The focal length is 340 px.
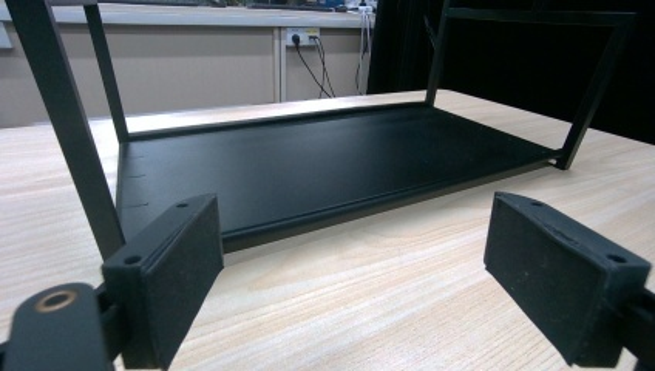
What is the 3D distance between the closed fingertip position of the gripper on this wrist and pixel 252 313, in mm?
105

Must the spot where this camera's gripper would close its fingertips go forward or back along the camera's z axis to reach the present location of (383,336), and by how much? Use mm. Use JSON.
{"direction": "forward", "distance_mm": 59}

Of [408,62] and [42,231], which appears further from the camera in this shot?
[408,62]

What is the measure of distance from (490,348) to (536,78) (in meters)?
1.10

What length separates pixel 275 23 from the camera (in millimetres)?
1456

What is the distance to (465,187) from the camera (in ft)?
1.04

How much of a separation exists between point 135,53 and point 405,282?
56.07 inches

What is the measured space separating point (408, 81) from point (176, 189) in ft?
4.59

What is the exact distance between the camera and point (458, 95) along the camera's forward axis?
2.302 ft

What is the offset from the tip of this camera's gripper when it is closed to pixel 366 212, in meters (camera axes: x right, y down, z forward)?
(0.021, 0.015, 0.150)

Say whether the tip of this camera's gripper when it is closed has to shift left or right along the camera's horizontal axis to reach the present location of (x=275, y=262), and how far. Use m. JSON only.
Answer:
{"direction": "left", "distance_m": 0.043}

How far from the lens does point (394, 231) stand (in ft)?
0.83

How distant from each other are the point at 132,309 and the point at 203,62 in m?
1.51

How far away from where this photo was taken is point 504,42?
1111 mm

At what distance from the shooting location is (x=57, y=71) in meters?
0.13

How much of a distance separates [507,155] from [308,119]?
24.7 cm

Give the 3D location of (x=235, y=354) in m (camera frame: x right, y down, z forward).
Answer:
(-0.042, 0.080, 0.156)

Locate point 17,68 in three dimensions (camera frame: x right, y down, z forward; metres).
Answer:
(-1.050, -0.397, 1.136)

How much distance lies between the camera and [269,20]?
1.44 m

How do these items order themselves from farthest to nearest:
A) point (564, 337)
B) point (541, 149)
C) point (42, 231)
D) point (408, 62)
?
point (408, 62) > point (541, 149) > point (42, 231) > point (564, 337)

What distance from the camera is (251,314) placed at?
0.590ft

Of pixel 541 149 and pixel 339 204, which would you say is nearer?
pixel 339 204

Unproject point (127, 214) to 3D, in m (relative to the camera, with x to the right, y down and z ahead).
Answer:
(-0.138, 0.020, 0.232)

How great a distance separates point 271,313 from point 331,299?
0.04 metres

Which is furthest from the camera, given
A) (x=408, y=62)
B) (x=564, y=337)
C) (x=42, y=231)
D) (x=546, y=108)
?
(x=408, y=62)

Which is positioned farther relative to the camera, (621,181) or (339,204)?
(621,181)

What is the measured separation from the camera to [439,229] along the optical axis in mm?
259
